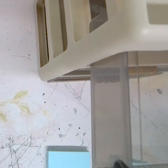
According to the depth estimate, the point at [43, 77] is thirteen inches from the camera.
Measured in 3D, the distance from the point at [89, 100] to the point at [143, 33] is eleven inches.
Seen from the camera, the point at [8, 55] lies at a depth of thirteen inches.
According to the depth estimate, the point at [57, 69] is ten inches from the camera.
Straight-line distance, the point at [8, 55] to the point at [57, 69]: five inches.
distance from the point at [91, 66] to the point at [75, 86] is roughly seven inches
